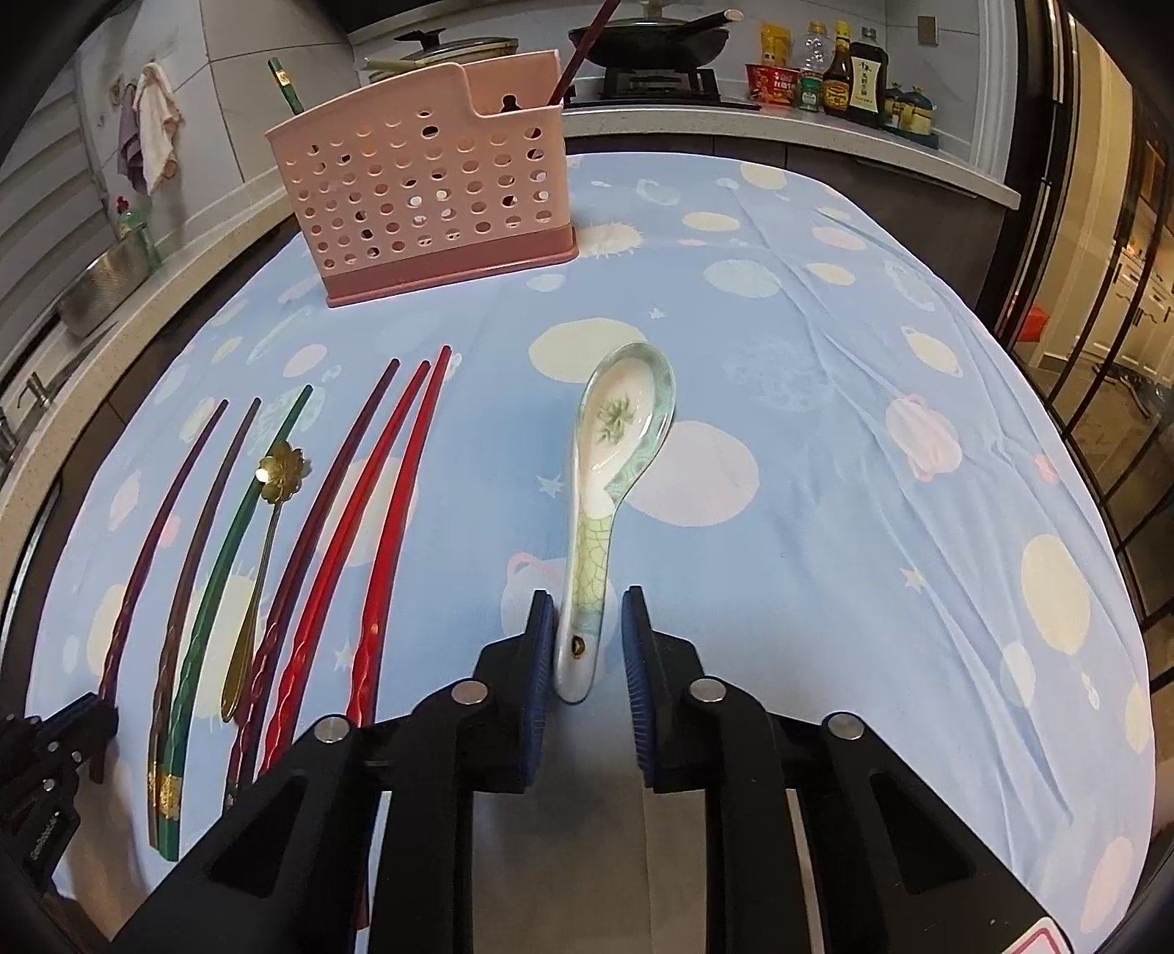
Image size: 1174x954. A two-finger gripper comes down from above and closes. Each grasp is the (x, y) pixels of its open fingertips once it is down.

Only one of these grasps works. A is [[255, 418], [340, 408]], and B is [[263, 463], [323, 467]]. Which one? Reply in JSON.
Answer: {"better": "B", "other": "misses"}

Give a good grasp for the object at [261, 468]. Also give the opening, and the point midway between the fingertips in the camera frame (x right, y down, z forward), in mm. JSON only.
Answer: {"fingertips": [[251, 540], [318, 418]], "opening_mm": 68, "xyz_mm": [-135, -8, 168]}

